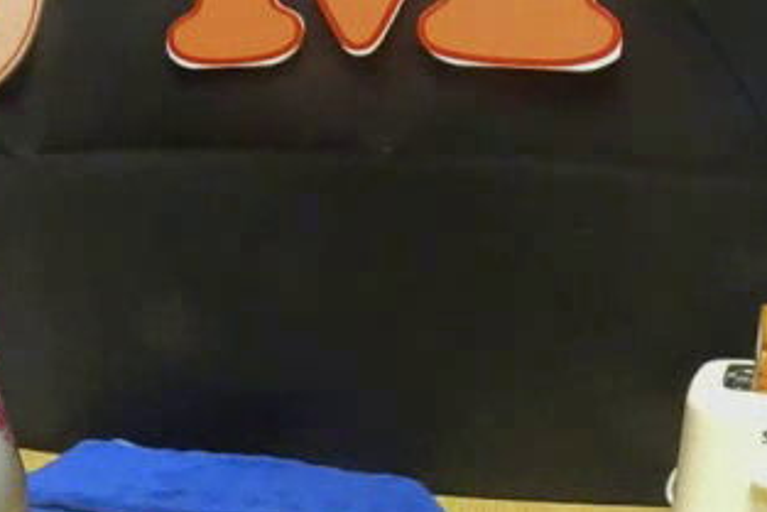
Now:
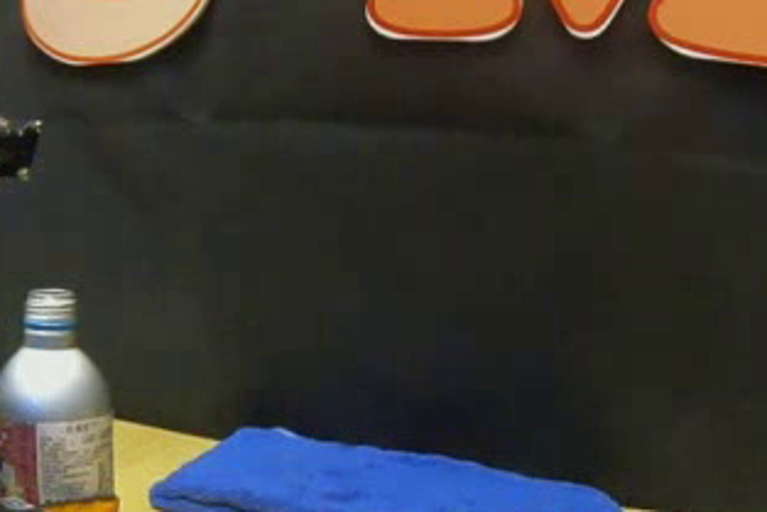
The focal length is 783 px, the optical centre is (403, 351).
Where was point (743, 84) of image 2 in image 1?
[513, 86]
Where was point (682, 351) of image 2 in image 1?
[473, 342]
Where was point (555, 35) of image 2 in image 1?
[333, 54]
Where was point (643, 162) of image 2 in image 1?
[420, 168]
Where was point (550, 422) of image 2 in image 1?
[358, 417]
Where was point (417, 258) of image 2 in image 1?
[223, 271]
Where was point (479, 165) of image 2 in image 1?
[271, 181]
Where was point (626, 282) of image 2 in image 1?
[413, 281]
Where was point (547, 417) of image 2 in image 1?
[355, 413]
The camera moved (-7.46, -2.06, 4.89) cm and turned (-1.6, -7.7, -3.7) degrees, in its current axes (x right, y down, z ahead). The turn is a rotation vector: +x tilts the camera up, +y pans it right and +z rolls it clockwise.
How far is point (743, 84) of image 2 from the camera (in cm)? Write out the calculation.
Same point in image 1: (513, 86)
Lens distortion: too large to triangulate
Depth ≈ 51.7 cm
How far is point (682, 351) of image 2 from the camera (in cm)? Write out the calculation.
Same point in image 1: (473, 342)
Lens distortion: too large to triangulate
Depth ≈ 59.6 cm
